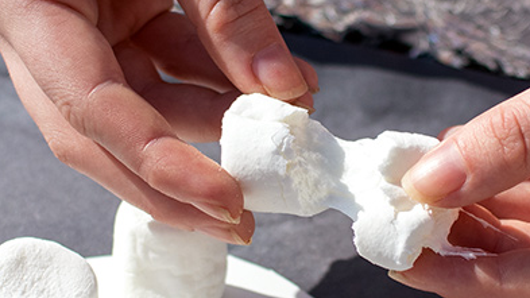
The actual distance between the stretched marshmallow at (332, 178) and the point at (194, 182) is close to 4.0 cm.
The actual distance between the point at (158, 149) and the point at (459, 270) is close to 8.2 cm.
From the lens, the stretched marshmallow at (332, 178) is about 35.7 cm away.
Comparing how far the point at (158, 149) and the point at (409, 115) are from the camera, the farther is the point at (409, 115).
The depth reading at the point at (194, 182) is 33.7 cm.
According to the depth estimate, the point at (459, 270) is 34.7 cm from the camera.
